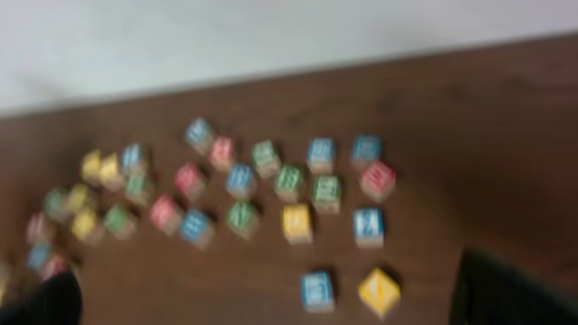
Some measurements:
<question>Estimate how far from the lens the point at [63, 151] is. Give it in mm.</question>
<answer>roughly 654 millimetres</answer>
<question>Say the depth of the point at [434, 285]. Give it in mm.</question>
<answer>roughly 410 millimetres</answer>
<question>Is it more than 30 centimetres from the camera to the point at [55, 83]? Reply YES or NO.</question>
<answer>YES</answer>
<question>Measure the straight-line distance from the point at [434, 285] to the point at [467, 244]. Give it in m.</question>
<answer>roughly 0.058 metres</answer>
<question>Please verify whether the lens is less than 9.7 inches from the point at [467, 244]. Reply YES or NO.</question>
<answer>NO</answer>
